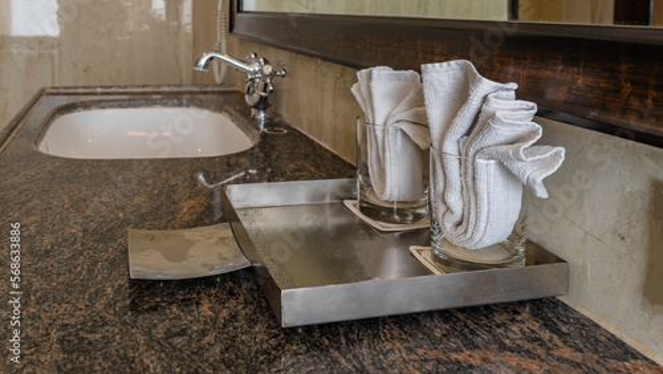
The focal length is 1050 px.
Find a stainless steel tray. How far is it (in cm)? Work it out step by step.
Location: (360, 259)
Edges: (235, 232), (564, 293)
Size in the image = sqrt((564 - 235)**2 + (293 - 232)**2) = 335 px
True size ~ 30.4 cm
Distance from the camera = focal length * true size / size in the image = 1050 * 30.4 / 335 = 95.3 cm
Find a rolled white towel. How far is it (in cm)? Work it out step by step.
Location: (385, 135)
Edges: (386, 68), (402, 200)
Size in the image = sqrt((402 - 386)**2 + (200 - 68)**2) = 133 px
True size ~ 13.0 cm
Distance from the camera = focal length * true size / size in the image = 1050 * 13.0 / 133 = 102.6 cm
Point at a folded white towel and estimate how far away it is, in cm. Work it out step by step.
Location: (482, 154)
Edges: (468, 62), (495, 243)
Size in the image = sqrt((495 - 468)**2 + (243 - 62)**2) = 183 px
True size ~ 15.0 cm
Distance from the camera = focal length * true size / size in the image = 1050 * 15.0 / 183 = 86.1 cm
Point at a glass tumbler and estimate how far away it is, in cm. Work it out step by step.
Location: (476, 214)
Edges: (455, 155), (493, 267)
Size in the image = sqrt((493 - 455)**2 + (267 - 155)**2) = 118 px
True size ~ 9.9 cm
Distance from the camera = focal length * true size / size in the image = 1050 * 9.9 / 118 = 88.1 cm
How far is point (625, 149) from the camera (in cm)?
87.2
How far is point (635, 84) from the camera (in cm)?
81.9
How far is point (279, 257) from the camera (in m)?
0.98
